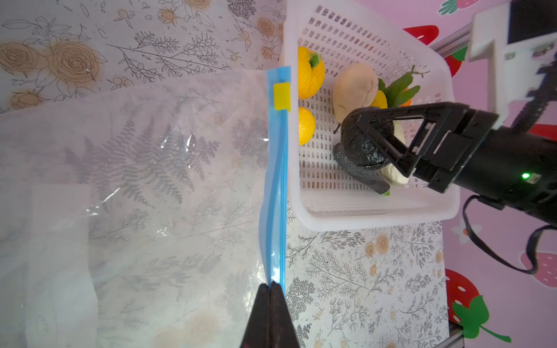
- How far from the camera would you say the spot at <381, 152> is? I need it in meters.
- ~0.226 meters
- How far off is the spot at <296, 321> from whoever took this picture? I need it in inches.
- ~12.0 inches
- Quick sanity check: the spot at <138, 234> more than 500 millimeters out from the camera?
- No
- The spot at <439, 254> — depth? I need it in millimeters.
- ~498 millimeters
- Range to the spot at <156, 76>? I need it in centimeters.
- ~23.9 centimeters
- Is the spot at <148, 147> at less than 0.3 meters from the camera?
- Yes
